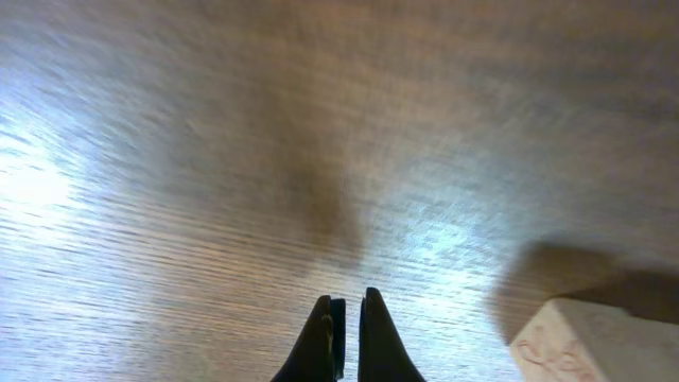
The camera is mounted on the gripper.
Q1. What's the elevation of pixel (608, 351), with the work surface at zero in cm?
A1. ~1.8cm.

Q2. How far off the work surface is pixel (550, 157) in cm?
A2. ~0.0cm.

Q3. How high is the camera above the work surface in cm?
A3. ~7.4cm.

